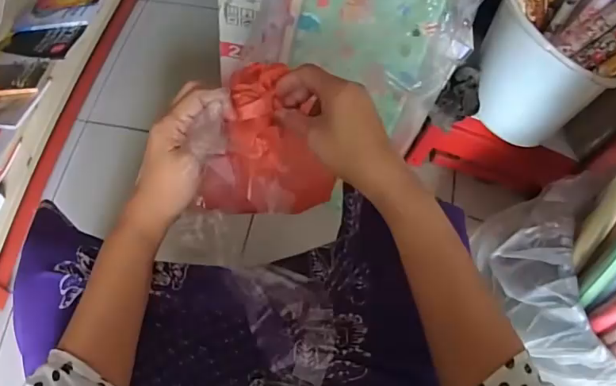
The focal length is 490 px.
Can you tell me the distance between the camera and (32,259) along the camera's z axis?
0.41m

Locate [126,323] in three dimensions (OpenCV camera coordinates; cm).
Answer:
(-14.1, 10.0, 35.3)

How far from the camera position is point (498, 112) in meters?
0.79

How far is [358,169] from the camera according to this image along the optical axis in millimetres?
370

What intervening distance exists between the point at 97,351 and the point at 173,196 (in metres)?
0.13

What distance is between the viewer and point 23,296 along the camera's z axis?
39.8 cm

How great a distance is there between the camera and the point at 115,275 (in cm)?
35.2

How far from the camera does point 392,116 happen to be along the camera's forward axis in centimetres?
78.4

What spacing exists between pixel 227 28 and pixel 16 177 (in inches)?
17.44

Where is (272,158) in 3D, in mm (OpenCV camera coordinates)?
(-28, -28, 396)

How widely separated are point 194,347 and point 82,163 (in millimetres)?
640

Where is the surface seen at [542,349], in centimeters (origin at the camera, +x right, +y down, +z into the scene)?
(34.7, 20.0, 62.3)

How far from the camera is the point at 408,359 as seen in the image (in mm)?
456

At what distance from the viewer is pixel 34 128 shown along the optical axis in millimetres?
774

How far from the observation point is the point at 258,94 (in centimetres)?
40.3
